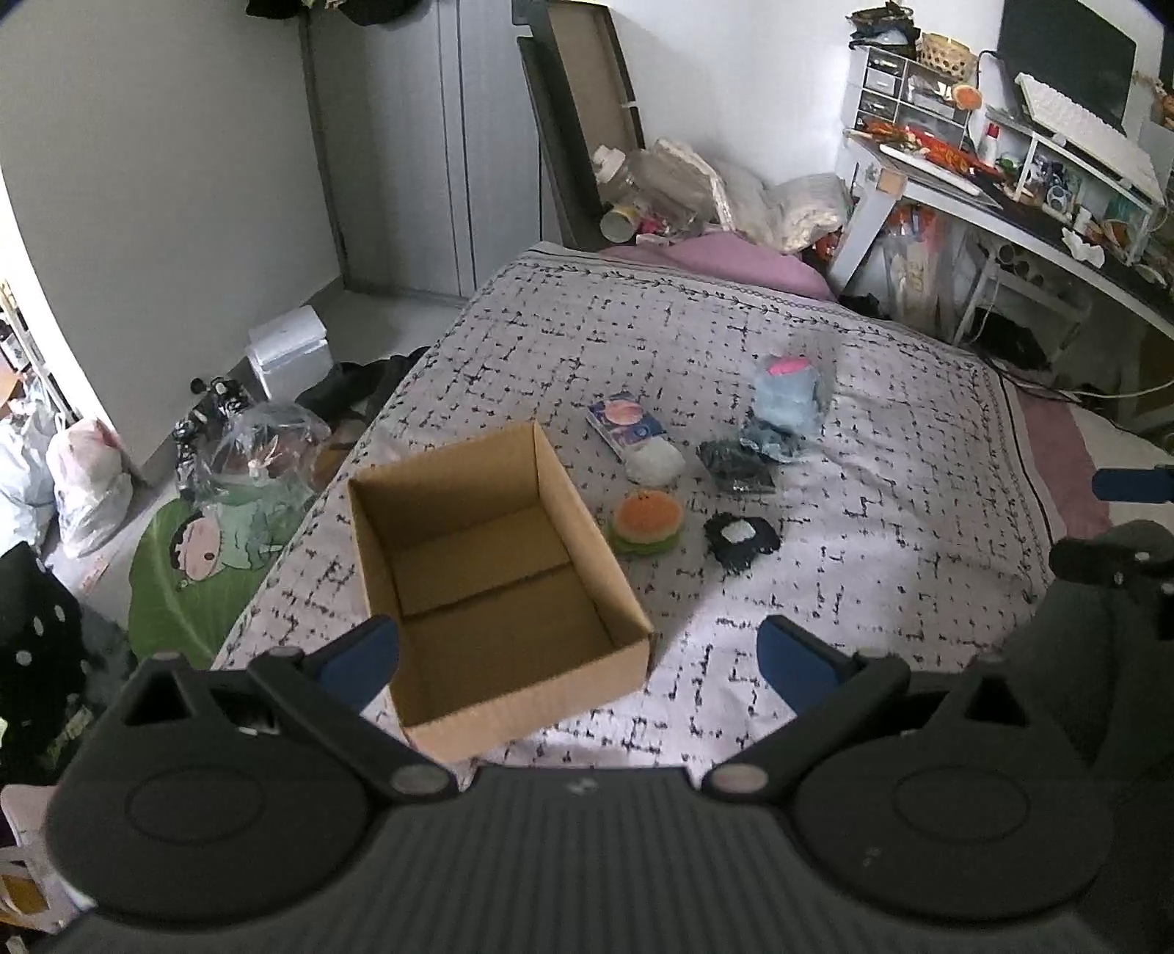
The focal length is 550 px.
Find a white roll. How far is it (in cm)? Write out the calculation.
Position in the image: (655, 464)
Edge pixels: (635, 445), (673, 484)
Size in the image = sqrt((673 - 635)^2 + (484 - 445)^2) = 54 px
Physical size: about 5.0 cm
Depth = focal length * physical size / size in the image = 550 * 5.0 / 54 = 50.9 cm
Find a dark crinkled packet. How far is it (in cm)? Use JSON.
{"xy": [736, 464], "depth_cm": 47.2}
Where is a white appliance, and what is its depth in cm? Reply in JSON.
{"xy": [287, 353], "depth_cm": 118.0}
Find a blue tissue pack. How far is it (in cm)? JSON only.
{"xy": [622, 426], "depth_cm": 52.3}
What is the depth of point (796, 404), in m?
0.50
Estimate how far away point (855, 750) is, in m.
0.06
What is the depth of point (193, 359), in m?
1.11
